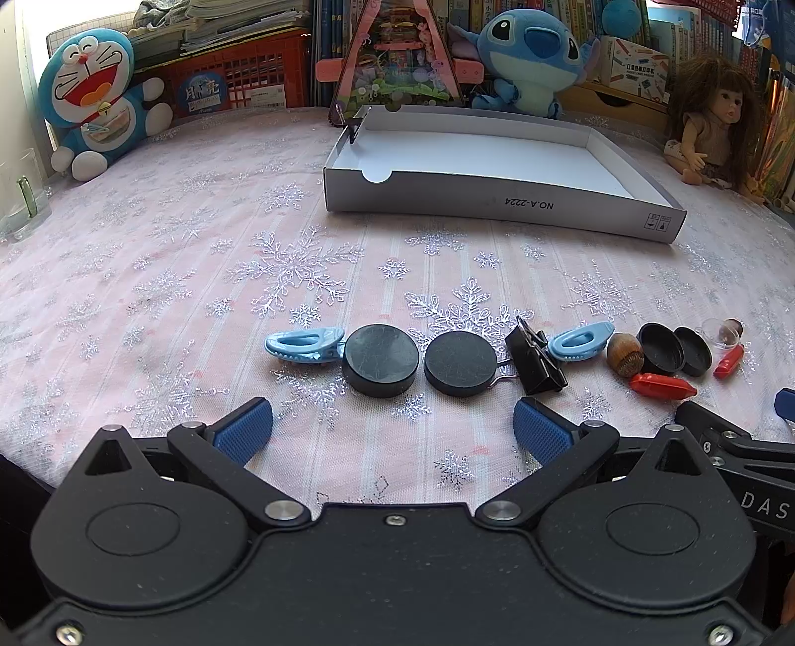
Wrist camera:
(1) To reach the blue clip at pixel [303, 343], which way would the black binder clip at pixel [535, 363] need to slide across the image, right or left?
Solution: left
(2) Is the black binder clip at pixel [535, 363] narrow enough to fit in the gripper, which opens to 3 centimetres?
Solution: yes
